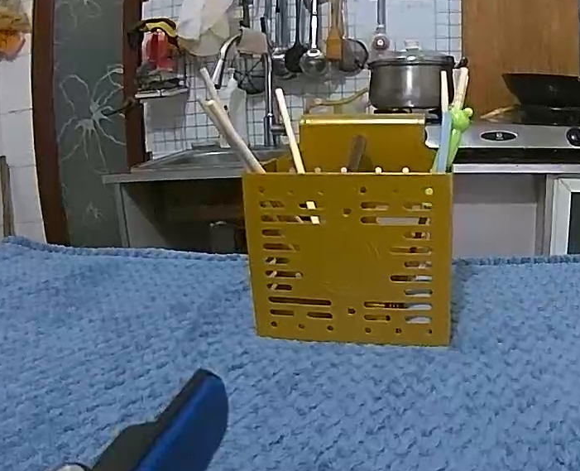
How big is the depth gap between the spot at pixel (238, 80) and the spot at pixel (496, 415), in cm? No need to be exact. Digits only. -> 151
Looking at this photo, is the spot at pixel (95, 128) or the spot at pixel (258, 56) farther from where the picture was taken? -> spot at pixel (95, 128)
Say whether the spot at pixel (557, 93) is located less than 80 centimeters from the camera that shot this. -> No.
